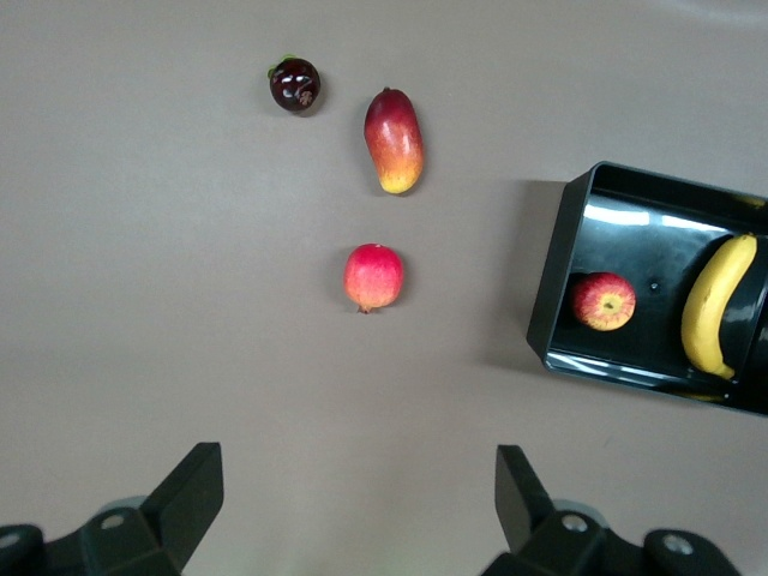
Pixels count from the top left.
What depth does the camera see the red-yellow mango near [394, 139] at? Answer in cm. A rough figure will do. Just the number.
54

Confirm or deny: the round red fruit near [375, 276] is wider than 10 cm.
No

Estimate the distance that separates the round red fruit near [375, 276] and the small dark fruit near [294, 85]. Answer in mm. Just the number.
244

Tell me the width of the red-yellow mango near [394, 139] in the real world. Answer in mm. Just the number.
66

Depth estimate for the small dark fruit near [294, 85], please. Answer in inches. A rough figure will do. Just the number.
21

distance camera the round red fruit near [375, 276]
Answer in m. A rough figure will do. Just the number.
0.55

